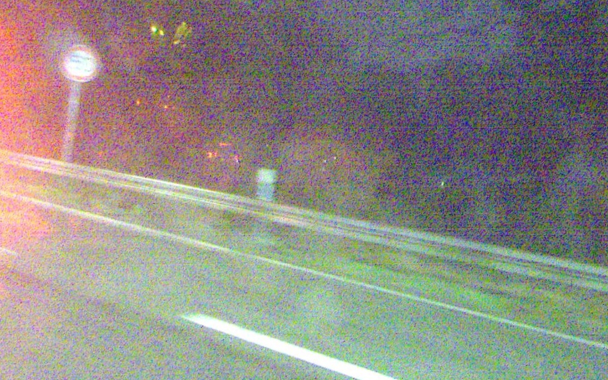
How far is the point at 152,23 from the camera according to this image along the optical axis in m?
19.9

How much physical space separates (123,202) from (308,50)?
19.5 ft

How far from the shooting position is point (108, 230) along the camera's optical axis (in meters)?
11.6

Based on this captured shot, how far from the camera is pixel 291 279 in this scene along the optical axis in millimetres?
8921

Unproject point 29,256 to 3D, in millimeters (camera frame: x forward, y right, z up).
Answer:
(8301, -3123, -739)

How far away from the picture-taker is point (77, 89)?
49.6ft

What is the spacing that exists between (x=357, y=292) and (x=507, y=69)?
8300 mm

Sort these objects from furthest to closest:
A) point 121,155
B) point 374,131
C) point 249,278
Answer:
point 374,131 → point 121,155 → point 249,278

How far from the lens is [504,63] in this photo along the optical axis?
644 inches

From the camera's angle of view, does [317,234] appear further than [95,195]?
No

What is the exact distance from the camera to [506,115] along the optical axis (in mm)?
17558

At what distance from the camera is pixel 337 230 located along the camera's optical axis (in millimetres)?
10141

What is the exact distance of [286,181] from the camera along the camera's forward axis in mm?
15075

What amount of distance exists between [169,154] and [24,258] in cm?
1357

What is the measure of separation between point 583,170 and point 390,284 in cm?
792

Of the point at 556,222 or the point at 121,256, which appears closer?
the point at 121,256

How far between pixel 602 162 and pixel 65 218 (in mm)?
11781

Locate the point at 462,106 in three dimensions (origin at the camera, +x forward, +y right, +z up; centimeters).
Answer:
(2050, 506, 256)

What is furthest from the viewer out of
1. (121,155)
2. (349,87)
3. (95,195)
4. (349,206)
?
(121,155)

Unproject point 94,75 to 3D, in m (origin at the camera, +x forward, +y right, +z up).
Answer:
(15.25, -4.45, 2.40)

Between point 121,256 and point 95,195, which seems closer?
point 121,256

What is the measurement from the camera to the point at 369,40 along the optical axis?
25093 mm

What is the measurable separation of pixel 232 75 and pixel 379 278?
10301 mm
